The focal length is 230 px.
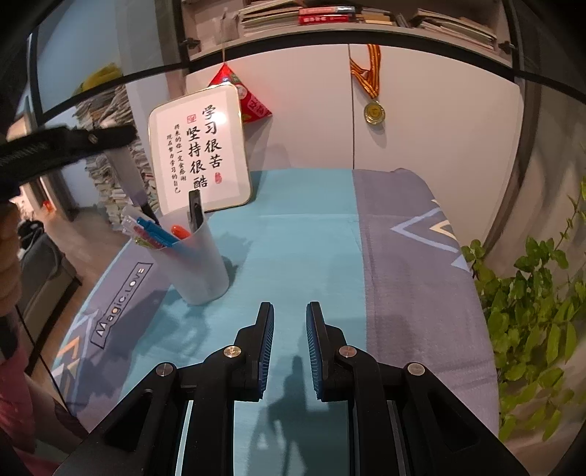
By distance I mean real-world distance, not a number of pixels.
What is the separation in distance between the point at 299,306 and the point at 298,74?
1.870 ft

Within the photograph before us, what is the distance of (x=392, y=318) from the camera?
208 millimetres

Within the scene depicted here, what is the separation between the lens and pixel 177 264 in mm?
196

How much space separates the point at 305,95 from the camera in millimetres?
503

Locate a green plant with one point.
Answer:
(531, 315)

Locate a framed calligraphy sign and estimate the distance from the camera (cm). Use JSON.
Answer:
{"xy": [200, 152], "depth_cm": 36.1}

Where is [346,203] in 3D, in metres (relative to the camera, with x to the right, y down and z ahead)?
(0.093, -0.078, 0.365)

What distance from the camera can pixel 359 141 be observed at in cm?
55.6

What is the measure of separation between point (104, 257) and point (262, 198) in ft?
4.98

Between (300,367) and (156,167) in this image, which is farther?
(156,167)

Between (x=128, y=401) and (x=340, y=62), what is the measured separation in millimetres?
661

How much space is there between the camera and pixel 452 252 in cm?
25.7

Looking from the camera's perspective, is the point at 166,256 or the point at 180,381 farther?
the point at 166,256

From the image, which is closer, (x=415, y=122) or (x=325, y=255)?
(x=325, y=255)

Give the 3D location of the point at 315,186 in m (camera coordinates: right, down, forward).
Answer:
(0.046, -0.121, 0.418)

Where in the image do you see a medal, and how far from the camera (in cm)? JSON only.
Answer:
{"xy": [374, 112], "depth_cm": 47.0}

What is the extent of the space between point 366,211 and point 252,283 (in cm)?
20.8

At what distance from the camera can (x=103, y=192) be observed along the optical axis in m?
1.14

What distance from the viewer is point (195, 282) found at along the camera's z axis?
0.717ft

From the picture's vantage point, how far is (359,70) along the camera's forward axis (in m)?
0.40

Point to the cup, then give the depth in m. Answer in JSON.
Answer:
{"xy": [194, 264], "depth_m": 0.206}

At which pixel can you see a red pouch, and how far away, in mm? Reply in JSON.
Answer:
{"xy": [253, 103], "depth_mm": 505}
